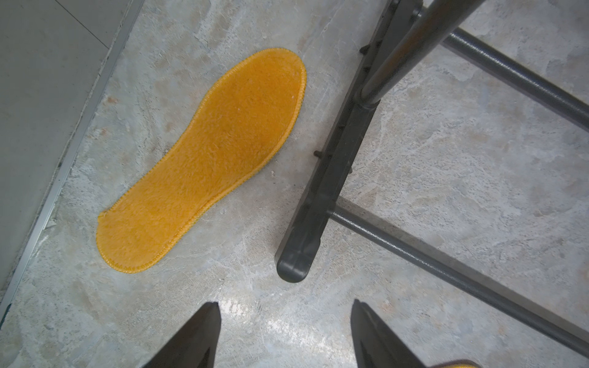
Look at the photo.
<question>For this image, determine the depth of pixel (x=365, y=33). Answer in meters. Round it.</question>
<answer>It's about 0.20 m away.</answer>
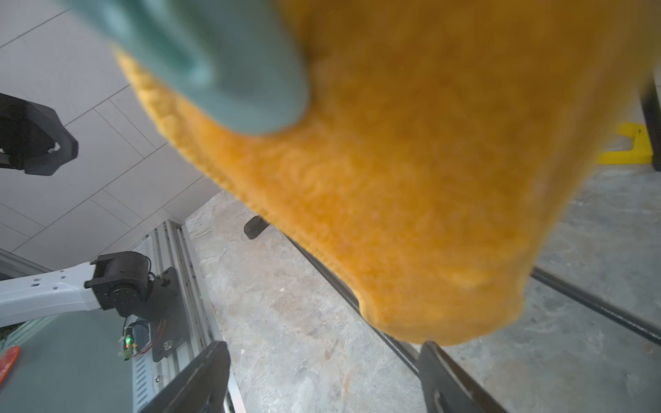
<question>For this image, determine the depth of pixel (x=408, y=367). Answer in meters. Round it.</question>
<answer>It's about 0.30 m away.</answer>
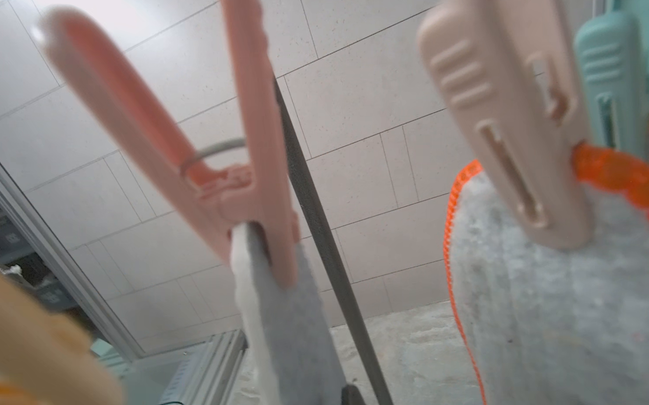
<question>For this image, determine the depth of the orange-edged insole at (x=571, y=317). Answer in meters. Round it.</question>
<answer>It's about 0.08 m away.</answer>
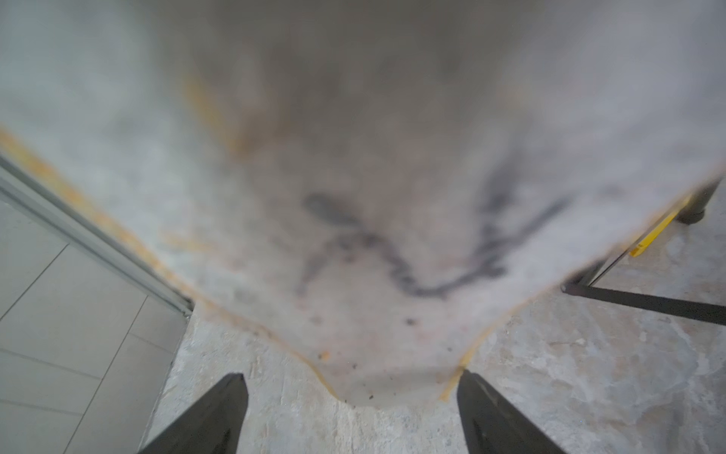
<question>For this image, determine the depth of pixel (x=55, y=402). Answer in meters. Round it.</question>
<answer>It's about 0.25 m away.</answer>
